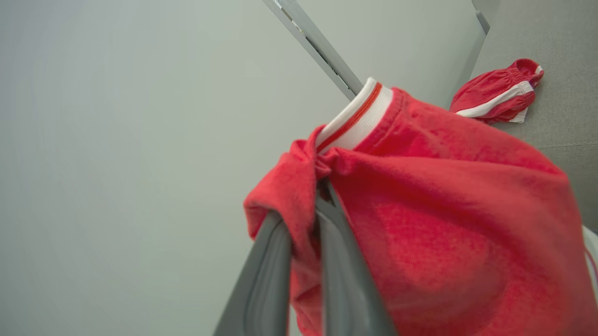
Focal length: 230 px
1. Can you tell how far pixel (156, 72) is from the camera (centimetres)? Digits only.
44.6
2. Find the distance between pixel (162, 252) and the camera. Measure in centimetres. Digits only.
44.8
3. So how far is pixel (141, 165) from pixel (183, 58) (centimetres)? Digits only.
23.5
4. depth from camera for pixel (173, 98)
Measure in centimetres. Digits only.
46.2
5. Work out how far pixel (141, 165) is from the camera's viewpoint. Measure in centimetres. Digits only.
43.2
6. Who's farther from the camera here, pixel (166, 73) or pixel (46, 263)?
pixel (166, 73)
